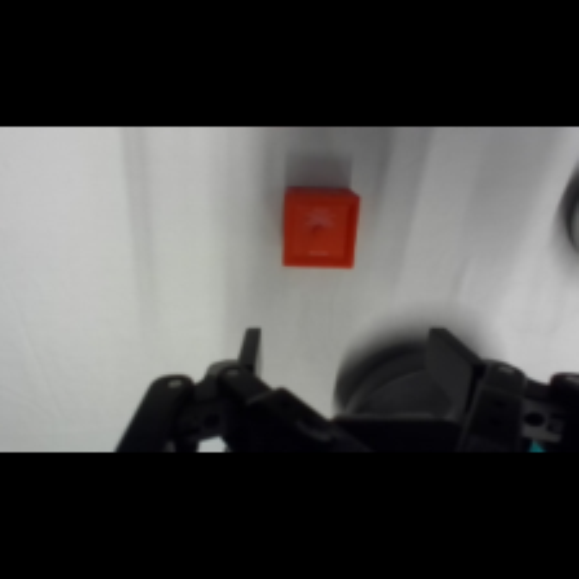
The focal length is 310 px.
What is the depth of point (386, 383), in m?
0.32
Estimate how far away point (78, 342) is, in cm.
34.0
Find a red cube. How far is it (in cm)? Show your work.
Pixel: (319, 228)
Edges: (286, 226), (356, 229)
Size in the image = √((356 − 286)² + (229 − 226)²) = 70 px
Actual size ≈ 5.2 cm
Depth = focal length × actual size ÷ size in the image = 310 × 5.2 ÷ 70 = 23.0 cm
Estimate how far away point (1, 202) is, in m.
0.29
